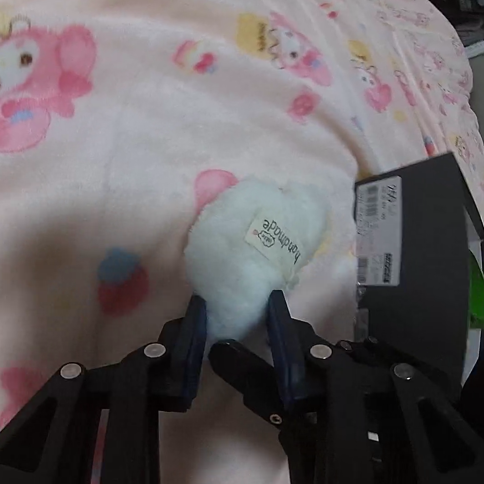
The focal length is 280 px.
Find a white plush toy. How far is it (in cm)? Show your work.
Position in the image: (250, 241)
Edge pixels: (203, 208), (288, 288)
Size in the image = √((288 - 203)² + (288 - 208)²) = 117 px
True size ≈ 5.3 cm
Distance from the camera = focal length · true size / size in the image = 280 · 5.3 / 117 = 12.7 cm
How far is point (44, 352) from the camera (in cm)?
9.1
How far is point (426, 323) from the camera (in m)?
0.16
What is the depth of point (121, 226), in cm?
11.9
